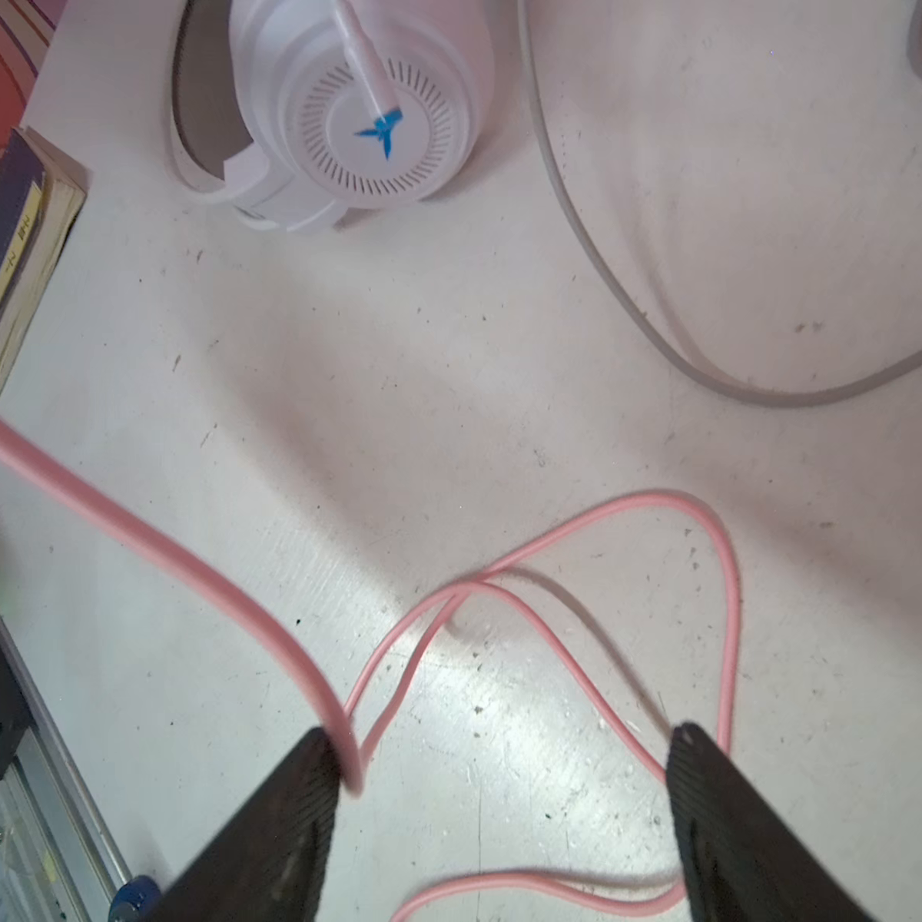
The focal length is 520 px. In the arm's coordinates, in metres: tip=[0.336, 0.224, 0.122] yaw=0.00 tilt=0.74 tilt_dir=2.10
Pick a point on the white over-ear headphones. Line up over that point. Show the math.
White over-ear headphones: at (329, 97)
Spot straight below the gripper: (619, 645)
Offset right in the image ≈ -0.079 m
Offset up in the image ≈ 0.181 m
Image right, in the arm's axes = (cos(yaw), sin(yaw)) = (cos(0.00), sin(0.00)) = (1.000, 0.000)
Image up, in the arm's axes = (-sin(yaw), cos(yaw)) = (0.000, 1.000)
Move = offset right * image right + offset up * image up = -0.079 * (1.000, 0.000) + 0.181 * (0.000, 1.000) = (-0.079, 0.181) m
Goal = tip + move = (0.336, 0.224) + (-0.079, 0.181) = (0.257, 0.405) m
Length of the move = sqrt((-0.079)^2 + 0.181^2) = 0.197 m
Already lined up (within 0.02 m)? 0.197 >= 0.02, so no
